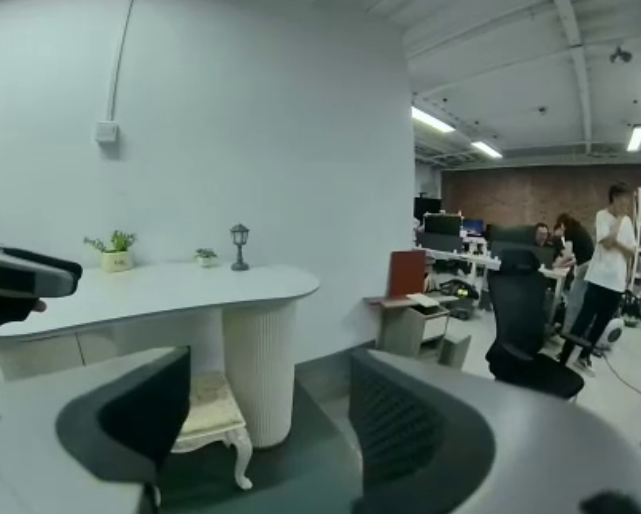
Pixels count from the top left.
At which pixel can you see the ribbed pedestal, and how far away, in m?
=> (258, 368), 0.814m
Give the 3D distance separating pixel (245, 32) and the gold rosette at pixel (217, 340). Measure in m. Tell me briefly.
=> I don't see a gold rosette.
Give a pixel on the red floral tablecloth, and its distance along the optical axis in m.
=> The camera can't see the red floral tablecloth from here.
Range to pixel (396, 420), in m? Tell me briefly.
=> Pixel (396, 420) is at a depth of 0.077m.
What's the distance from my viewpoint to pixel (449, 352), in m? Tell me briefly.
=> The image puts pixel (449, 352) at a depth of 1.815m.
